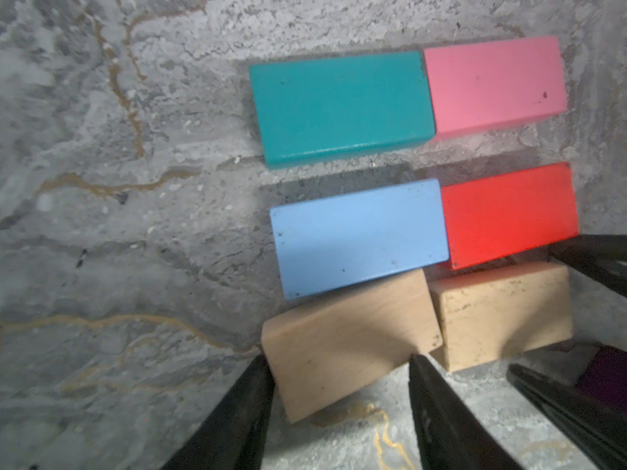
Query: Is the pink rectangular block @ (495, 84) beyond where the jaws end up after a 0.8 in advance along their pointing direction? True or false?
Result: True.
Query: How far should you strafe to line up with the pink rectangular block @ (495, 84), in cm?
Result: Maybe 5.7 cm to the right.
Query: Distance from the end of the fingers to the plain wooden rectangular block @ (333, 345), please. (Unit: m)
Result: The fingertips are 0.018 m from the plain wooden rectangular block @ (333, 345).
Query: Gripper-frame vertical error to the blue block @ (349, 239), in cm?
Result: For the arm to point straight at the blue block @ (349, 239), its up/down shift in the gripper frame is 4.4 cm up.
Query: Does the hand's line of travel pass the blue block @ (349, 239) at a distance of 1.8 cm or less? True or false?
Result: False.
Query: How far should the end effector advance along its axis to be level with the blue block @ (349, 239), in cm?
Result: 1.3 cm or so.
